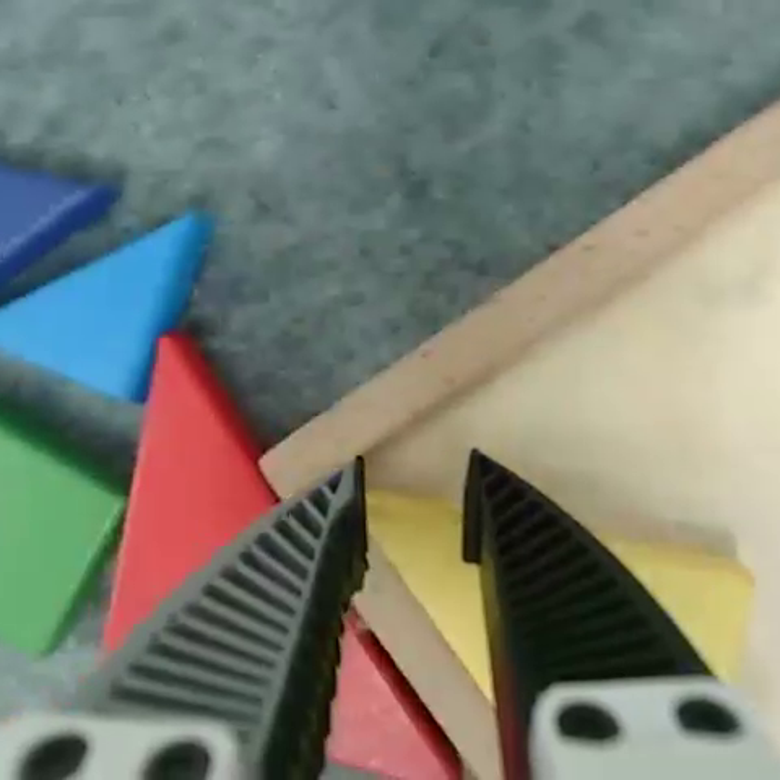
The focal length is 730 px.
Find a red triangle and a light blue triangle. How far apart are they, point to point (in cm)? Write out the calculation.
Red triangle: pixel (187, 472), depth ≈ 12.6 cm
Light blue triangle: pixel (106, 317), depth ≈ 12.4 cm
Gap in the image plane ≈ 2.9 cm
Depth gap = 12.6 − 12.4 = 0.2 cm
Straight-line distance = √(gap in the image plane² + depth gap²) = √(2.9² + 0.2²) = 2.9 cm
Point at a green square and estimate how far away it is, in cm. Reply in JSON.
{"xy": [7, 520], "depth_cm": 12.8}
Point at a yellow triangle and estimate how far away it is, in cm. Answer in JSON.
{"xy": [689, 593], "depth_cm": 12.3}
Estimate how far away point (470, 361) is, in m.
0.121
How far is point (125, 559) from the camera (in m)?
0.127
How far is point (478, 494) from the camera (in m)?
0.116
